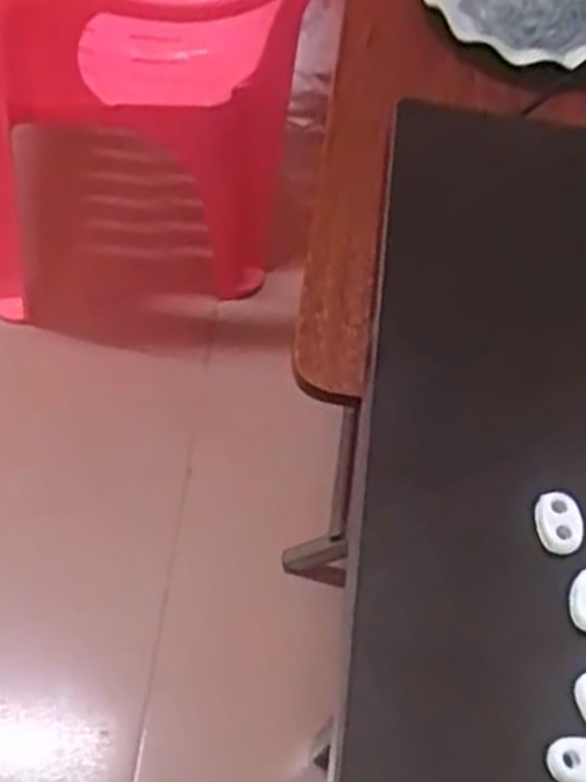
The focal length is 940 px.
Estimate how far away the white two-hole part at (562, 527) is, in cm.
33.3
